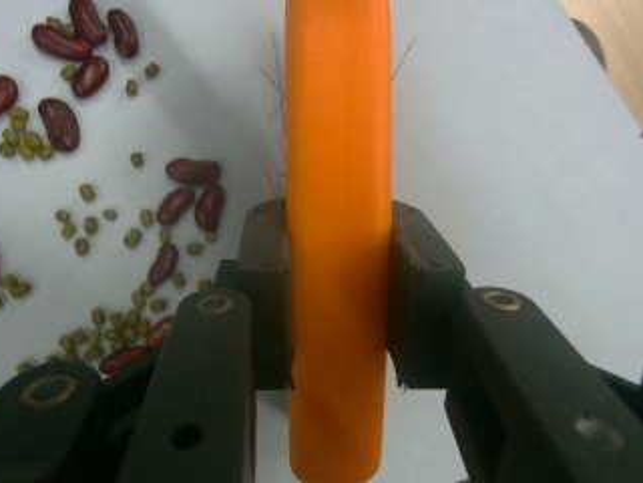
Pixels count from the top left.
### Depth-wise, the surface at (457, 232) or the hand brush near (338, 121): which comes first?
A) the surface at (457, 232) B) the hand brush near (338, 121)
B

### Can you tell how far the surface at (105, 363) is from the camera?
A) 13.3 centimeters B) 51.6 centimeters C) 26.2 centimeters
A

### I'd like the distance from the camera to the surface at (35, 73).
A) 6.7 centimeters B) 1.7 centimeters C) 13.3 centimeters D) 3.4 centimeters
C

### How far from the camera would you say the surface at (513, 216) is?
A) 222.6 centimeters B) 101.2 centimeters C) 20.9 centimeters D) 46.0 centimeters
C

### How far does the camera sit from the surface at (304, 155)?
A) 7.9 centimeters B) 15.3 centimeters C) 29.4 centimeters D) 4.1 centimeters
A

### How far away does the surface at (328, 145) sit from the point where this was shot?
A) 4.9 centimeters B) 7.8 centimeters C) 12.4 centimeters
B

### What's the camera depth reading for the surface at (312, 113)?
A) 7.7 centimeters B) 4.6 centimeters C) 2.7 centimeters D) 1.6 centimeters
A

